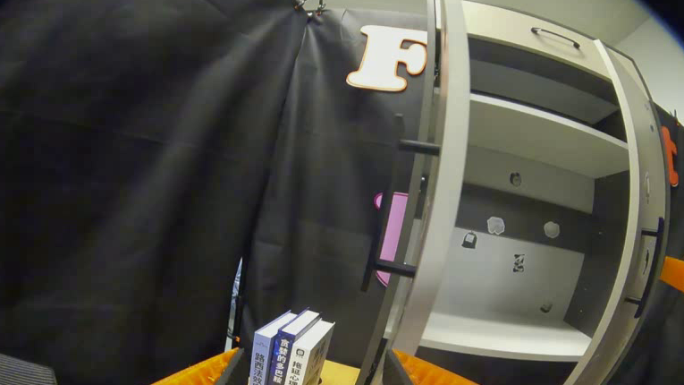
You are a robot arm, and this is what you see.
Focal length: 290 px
### From the camera, how far is the point at (540, 124), in cm?
About 42.9 centimetres.

### What's the depth of the point at (352, 150) in this frame, in cm?
About 78.0 centimetres.

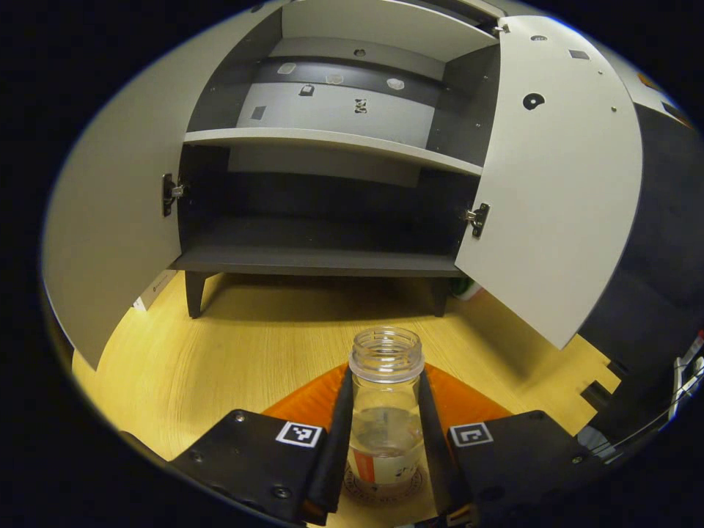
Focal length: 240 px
### From the camera, how far is the point at (288, 306), in cm?
About 40.5 centimetres.

### What's the depth of the point at (245, 221) in this frame, in cm?
About 44.4 centimetres.

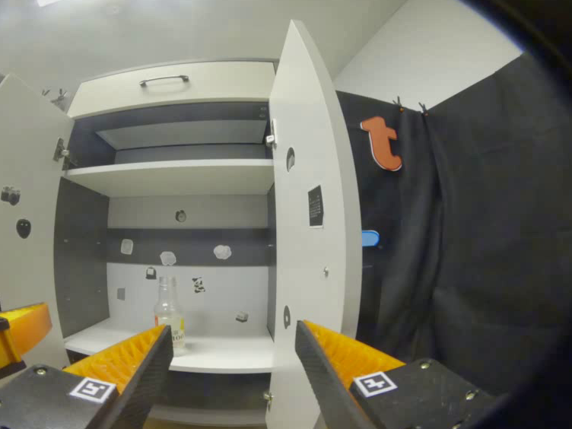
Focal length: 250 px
### From the camera, how far is the point at (354, 144), in cm?
About 87.5 centimetres.

### What's the depth of the point at (330, 51) in this frame, in cm?
About 150.9 centimetres.

